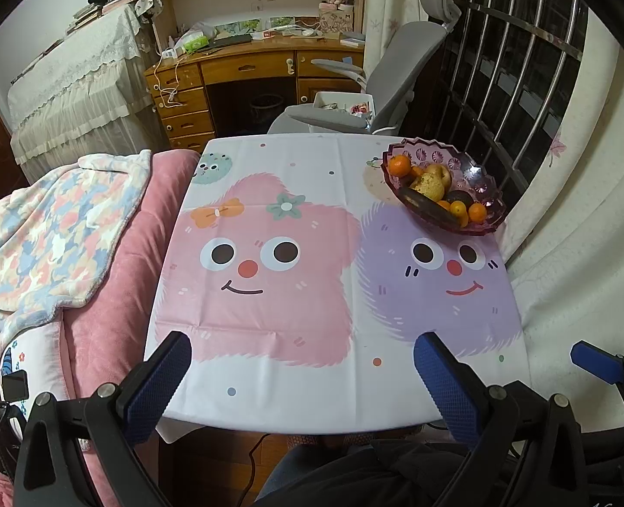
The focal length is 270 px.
* **dist the table at (x=301, y=403) to the spot at pixel (x=331, y=124):** 660 millimetres
* **distance camera to the pink quilt at (x=119, y=311):** 520 millimetres
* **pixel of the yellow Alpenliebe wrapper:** no yellow Alpenliebe wrapper in this image
* **camera-to-spot at pixel (x=129, y=221) distance:** 653 millimetres
* **Euclidean distance the spot at pixel (x=341, y=239) to the wooden desk at (x=258, y=65):** 1129 millimetres
* **pixel of the grey office chair:** (x=402, y=63)
* **the spot at pixel (x=147, y=93) depth estimate:** 1157 millimetres
